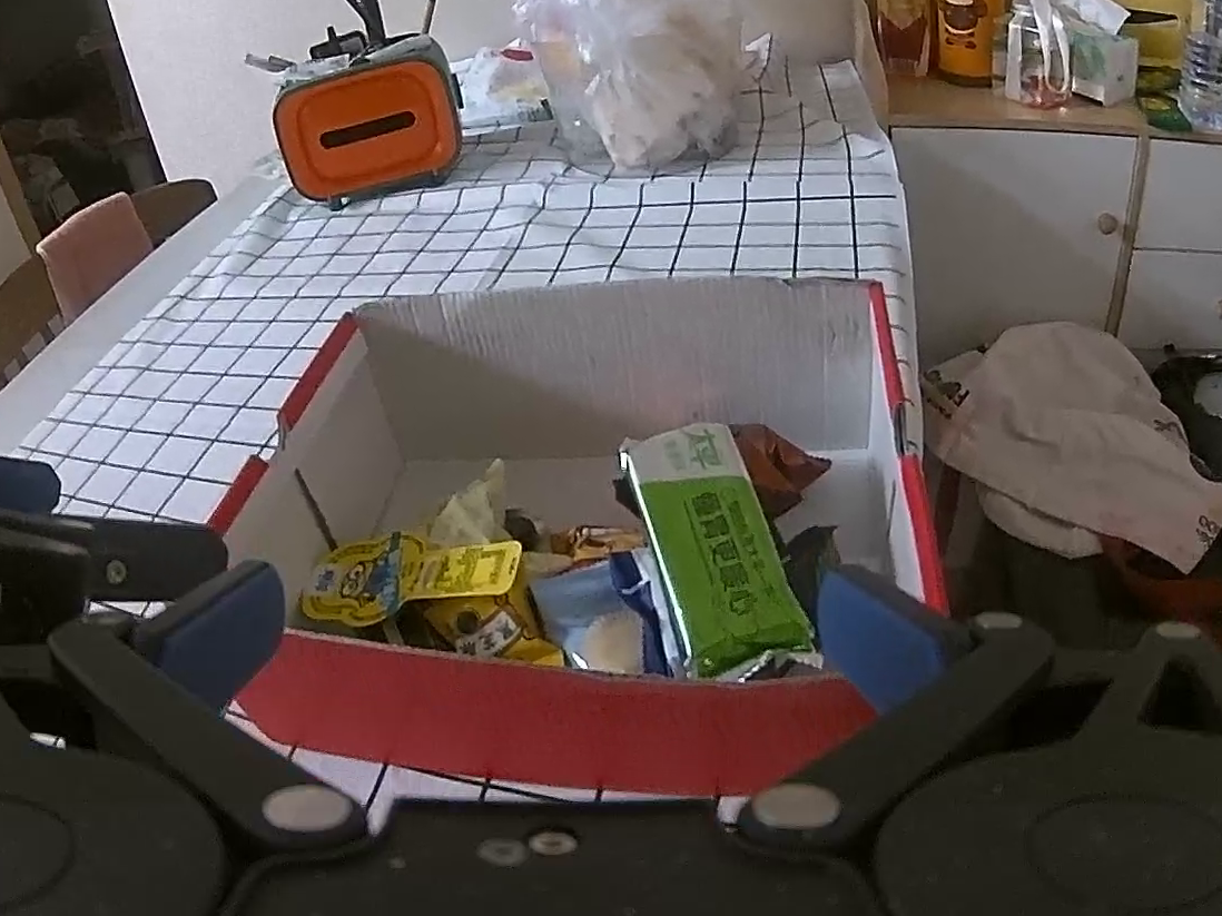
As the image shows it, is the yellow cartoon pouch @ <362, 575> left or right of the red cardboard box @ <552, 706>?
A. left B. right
A
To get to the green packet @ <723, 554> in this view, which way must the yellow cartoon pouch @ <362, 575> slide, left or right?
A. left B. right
B
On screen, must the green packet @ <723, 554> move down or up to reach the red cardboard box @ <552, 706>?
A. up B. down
B
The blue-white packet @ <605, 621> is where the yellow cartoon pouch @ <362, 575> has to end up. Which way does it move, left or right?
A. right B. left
A
